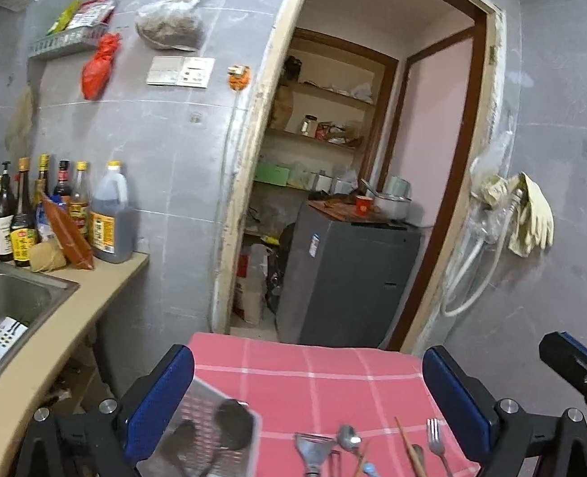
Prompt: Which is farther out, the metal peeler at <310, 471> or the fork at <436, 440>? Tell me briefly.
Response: the fork

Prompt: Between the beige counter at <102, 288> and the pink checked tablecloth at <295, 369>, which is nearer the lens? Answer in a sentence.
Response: The nearer one is the pink checked tablecloth.

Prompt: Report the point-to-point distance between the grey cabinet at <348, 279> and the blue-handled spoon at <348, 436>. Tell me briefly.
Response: approx 0.938 m

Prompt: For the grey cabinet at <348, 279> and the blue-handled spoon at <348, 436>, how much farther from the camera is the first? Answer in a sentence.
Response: The grey cabinet at <348, 279> is 0.918 m farther back.

